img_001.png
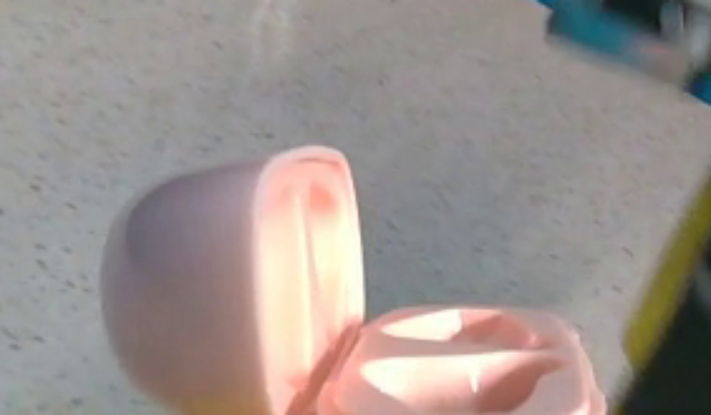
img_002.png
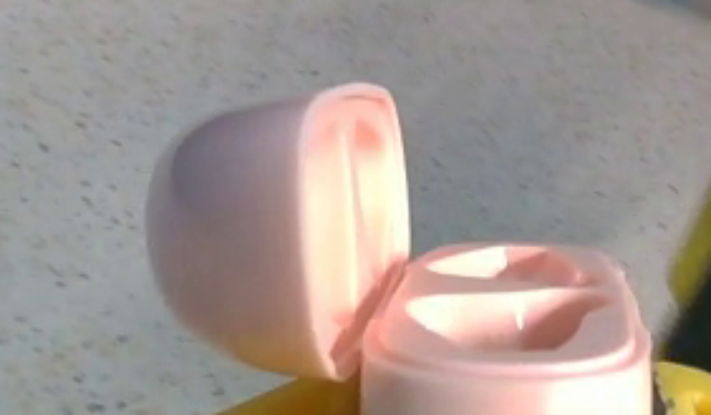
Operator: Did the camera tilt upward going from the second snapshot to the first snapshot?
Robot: yes
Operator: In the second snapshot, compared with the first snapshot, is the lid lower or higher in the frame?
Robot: higher
